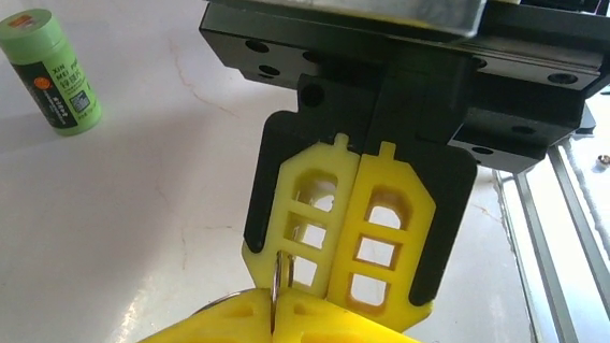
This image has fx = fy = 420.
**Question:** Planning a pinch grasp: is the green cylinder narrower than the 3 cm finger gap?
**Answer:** No

